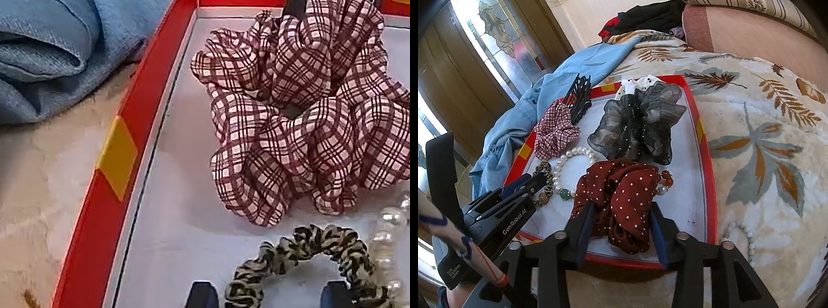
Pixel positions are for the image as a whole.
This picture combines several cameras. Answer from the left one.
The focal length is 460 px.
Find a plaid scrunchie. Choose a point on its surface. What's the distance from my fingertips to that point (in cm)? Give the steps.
Where the fingertips would meet: pixel (270, 297), depth ≈ 13.1 cm
Plaid scrunchie: pixel (320, 119), depth ≈ 13.5 cm
Ahead = object depth - fingertip depth = 13.5 - 13.1 = 0.4 cm
Right of the fingertips ≈ 1.5 cm
Down from the fingertips ≈ -5.2 cm
Total distance = sqrt(ahead^2 + right^2 + down^2) = sqrt(0.4^2 + 1.5^2 + (-5.2)^2) = 5.4 cm
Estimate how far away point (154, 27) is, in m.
0.23
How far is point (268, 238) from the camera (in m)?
0.15
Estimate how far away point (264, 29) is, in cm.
15.2
